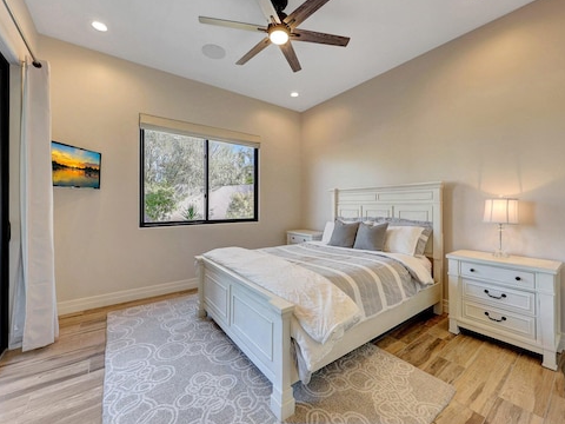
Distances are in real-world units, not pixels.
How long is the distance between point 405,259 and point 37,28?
4466 millimetres

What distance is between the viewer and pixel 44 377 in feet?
6.65

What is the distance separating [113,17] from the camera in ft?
8.18

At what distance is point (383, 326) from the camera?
7.59ft

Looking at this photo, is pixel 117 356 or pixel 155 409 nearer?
pixel 155 409

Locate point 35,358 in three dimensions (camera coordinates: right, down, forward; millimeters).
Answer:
(-2015, 1188, 2259)

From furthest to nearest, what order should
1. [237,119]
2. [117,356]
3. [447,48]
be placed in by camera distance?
[237,119], [447,48], [117,356]

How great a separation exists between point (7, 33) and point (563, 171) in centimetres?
462

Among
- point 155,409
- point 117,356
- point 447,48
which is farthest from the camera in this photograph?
point 447,48

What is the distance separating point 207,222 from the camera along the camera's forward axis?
4.11 metres

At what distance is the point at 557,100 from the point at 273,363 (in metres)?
3.17

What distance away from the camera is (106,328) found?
2.74m

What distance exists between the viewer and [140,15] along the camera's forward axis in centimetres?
247

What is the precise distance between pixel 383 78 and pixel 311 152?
1.71 m

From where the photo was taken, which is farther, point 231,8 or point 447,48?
point 447,48

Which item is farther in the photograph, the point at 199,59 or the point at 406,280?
the point at 199,59

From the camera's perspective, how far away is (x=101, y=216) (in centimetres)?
324

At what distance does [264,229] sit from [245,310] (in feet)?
8.34

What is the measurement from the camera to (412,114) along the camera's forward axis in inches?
127

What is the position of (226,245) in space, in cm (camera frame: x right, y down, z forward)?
(-87, 51, 417)

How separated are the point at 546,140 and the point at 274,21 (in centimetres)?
259

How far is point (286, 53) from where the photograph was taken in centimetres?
235

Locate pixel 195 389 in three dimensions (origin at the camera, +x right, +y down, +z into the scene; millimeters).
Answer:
(-588, 1206, 1881)
